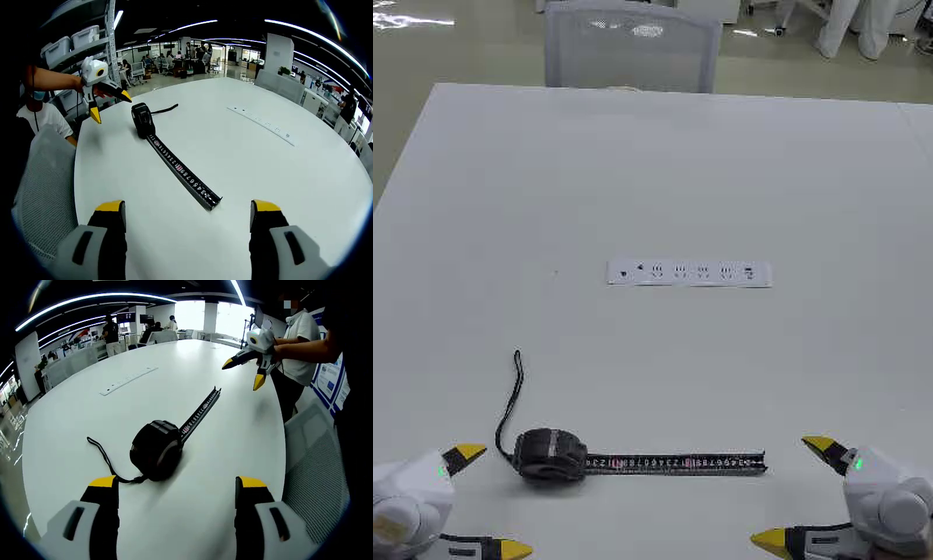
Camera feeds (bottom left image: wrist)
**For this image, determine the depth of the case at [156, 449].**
Somewhere near 14.6 cm.

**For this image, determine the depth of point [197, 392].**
Somewhere near 39.2 cm.

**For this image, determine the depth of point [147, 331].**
Somewhere near 247.2 cm.

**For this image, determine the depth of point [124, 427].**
Somewhere near 26.5 cm.

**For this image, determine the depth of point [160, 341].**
Somewhere near 125.6 cm.

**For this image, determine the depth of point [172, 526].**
Somewhere near 13.1 cm.

